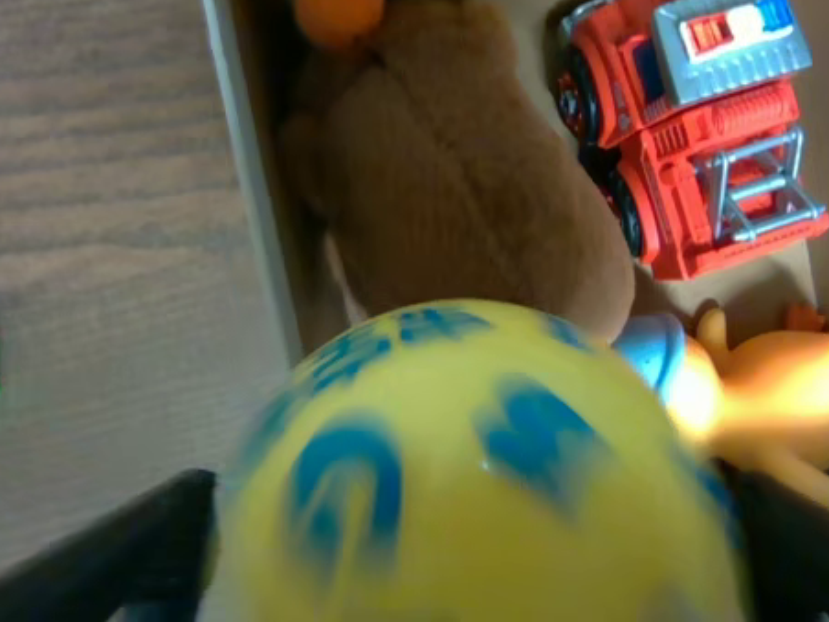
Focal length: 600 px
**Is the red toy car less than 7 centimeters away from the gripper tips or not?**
No

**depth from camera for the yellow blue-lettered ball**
7.1 centimeters

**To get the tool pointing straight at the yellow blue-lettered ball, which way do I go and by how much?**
Right 0.2 centimeters; up 2.0 centimeters

